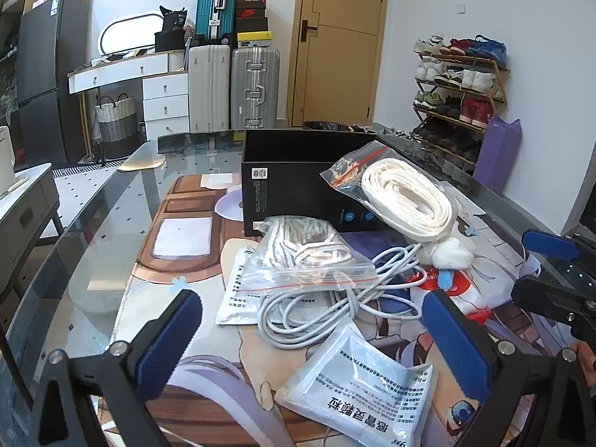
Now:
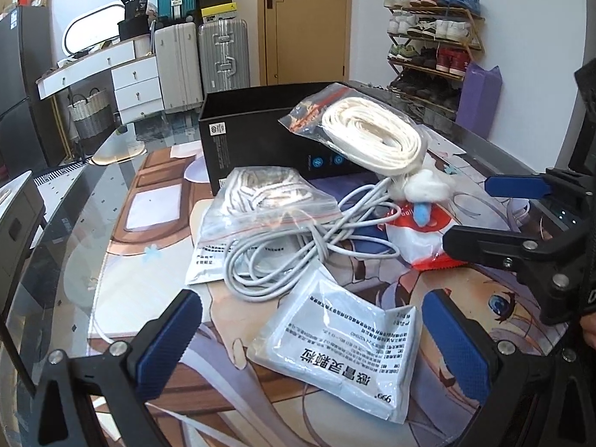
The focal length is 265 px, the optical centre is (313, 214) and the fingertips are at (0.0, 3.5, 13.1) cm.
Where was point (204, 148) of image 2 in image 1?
[243, 189]
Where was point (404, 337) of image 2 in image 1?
[420, 392]
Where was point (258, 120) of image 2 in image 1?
[300, 170]
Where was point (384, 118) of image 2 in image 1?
[420, 184]
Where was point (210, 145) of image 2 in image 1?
[250, 188]
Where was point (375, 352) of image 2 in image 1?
[393, 404]
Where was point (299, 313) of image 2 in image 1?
[328, 365]
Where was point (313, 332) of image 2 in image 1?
[340, 382]
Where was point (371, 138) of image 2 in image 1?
[406, 204]
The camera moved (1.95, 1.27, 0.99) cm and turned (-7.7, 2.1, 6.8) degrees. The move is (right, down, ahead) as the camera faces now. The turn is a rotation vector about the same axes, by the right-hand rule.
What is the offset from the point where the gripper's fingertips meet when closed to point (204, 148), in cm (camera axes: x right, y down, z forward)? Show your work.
Match in image 1: (243, 189)
Lens distortion: too large to triangulate
Depth ≈ 20.1 cm
Right of the camera ≈ -9.0 cm
Down from the camera ≈ -5.4 cm
Offset = (right, down, depth) - fingertips = (-9.0, -5.4, 20.1) - (0.0, 3.5, 13.1) = (-9.0, -8.9, 7.0) cm
Between the fingers? no
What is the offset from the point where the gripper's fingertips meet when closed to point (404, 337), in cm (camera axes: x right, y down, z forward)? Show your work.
Match in image 1: (420, 392)
Lens distortion: too large to triangulate
Depth ≈ 11.8 cm
Right of the camera ≈ 4.7 cm
Down from the camera ≈ 6.2 cm
Offset = (right, down, depth) - fingertips = (4.7, 6.2, 11.8) - (0.0, 3.5, 13.1) = (4.7, 2.7, -1.3) cm
Between the fingers? no
